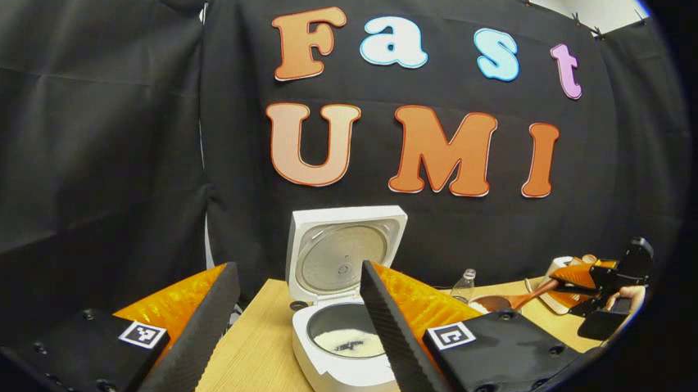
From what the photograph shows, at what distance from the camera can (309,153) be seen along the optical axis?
0.866 metres

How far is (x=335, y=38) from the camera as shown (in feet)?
2.519

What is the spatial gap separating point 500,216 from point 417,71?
2.127 ft

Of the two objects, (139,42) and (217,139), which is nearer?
(139,42)

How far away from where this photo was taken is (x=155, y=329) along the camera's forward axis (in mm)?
64

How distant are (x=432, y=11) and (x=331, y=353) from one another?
1177 mm

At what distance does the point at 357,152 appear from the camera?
847 mm

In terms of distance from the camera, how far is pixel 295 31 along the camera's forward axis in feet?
2.525

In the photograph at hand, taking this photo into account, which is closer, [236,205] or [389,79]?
[389,79]

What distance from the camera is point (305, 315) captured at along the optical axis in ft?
1.643

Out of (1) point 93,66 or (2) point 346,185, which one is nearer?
(1) point 93,66

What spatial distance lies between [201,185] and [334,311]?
759 mm

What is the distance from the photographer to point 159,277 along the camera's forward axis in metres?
0.676

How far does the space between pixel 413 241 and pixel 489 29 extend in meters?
0.949

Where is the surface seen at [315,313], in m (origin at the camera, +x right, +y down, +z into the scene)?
(-0.057, 0.281, 0.499)

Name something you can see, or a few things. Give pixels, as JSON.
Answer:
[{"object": "open rice cooker", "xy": [345, 362]}]

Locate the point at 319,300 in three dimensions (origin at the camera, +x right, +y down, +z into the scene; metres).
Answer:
(-0.053, 0.263, 0.532)

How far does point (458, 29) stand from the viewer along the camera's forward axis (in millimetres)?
718
